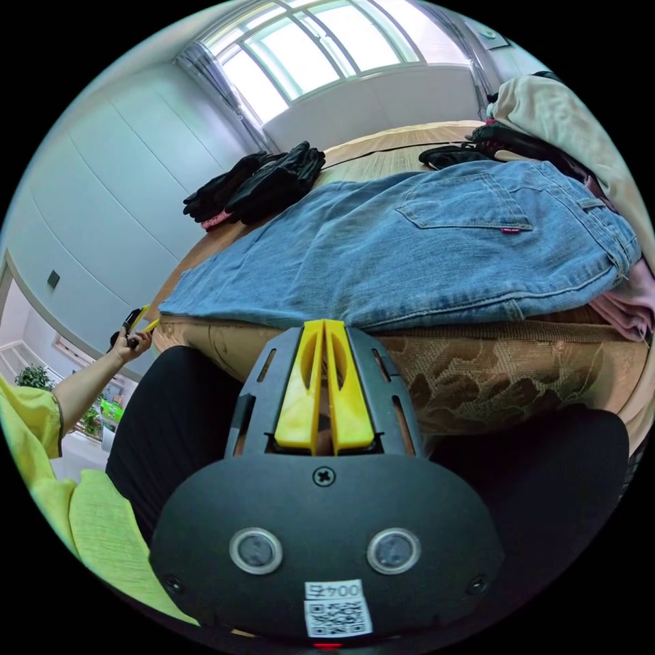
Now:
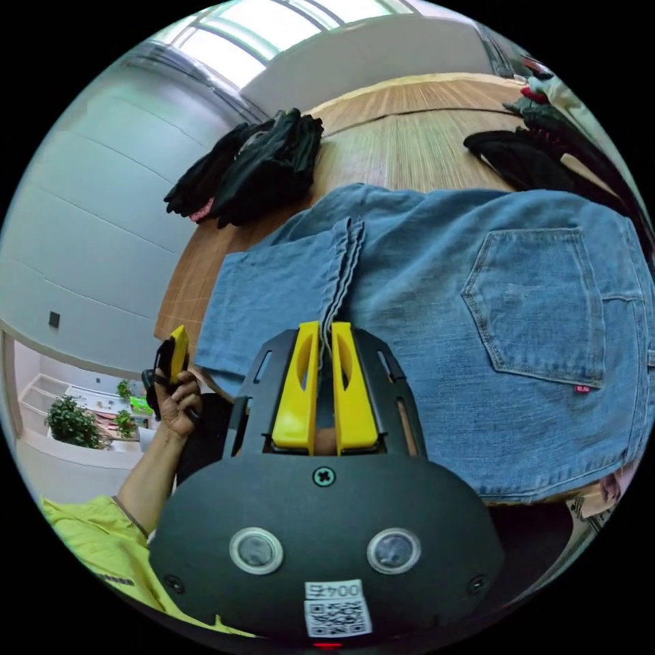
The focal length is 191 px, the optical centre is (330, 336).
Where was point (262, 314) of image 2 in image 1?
[253, 255]
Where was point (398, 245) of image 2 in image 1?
[356, 200]
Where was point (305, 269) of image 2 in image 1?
[293, 225]
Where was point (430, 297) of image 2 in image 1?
[373, 213]
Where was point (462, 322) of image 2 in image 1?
[394, 217]
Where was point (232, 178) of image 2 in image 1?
[249, 185]
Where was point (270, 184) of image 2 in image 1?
[278, 187]
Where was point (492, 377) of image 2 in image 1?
[420, 232]
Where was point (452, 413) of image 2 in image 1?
[392, 255]
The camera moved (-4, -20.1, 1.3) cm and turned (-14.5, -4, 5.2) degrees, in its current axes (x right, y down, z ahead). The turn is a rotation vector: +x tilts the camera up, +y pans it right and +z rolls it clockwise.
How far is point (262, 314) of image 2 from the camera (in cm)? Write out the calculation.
Same point in image 1: (253, 255)
Lens distortion: too large to triangulate
Depth by eye ≈ 30.6 cm
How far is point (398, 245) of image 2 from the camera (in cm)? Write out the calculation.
Same point in image 1: (356, 200)
Lens distortion: too large to triangulate
Depth by eye ≈ 20.2 cm
